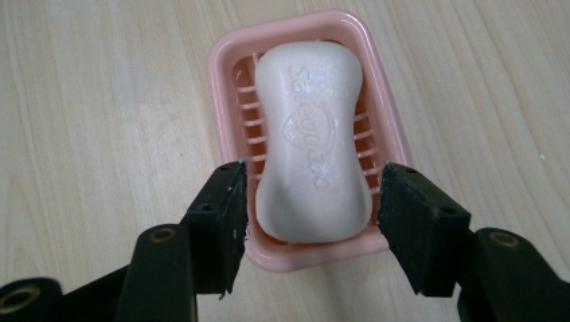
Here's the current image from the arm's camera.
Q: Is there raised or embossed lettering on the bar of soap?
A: Yes, the bar of soap bears lettering on its upper face.
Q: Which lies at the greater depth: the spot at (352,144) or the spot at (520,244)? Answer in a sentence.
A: The spot at (352,144) is the farther one.
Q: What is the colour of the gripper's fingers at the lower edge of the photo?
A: Black
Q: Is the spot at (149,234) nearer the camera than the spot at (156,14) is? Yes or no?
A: yes
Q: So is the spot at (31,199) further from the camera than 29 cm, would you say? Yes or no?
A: no
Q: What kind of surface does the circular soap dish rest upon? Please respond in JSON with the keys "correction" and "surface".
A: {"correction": "The soap dish is not circular; it is roughly rectangular with rounded corners.", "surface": "a light surface with a wood-grain pattern"}
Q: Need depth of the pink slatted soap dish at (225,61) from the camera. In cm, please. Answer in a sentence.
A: I'd say 14.6 cm.
